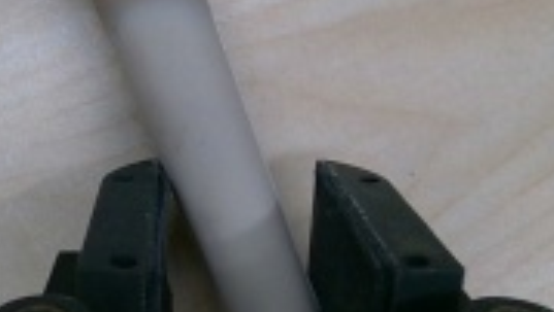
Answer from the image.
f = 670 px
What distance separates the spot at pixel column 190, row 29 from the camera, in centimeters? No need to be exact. approx. 9 cm
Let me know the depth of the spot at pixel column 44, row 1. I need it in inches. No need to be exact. approx. 5 in
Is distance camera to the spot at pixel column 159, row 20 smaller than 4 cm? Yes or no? no
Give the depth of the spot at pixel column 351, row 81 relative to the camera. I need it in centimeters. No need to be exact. approx. 12 cm
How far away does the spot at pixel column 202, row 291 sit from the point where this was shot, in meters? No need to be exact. approx. 0.11 m
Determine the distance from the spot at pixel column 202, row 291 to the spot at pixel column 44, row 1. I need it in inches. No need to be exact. approx. 2 in
